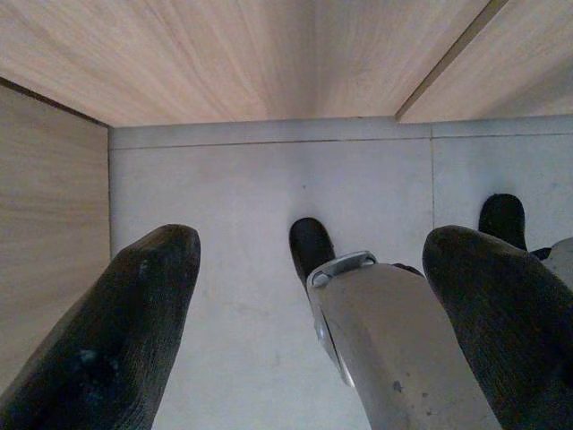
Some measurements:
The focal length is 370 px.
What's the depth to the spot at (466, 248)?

Looks like 84 mm.

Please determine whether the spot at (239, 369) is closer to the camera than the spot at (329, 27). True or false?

false

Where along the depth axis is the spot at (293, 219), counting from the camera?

About 643 mm from the camera.

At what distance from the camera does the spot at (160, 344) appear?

Around 72 mm.

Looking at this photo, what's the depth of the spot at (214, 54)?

347 mm or so.

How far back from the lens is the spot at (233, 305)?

Around 652 mm.

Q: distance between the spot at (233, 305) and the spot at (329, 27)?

Estimated: 490 mm.

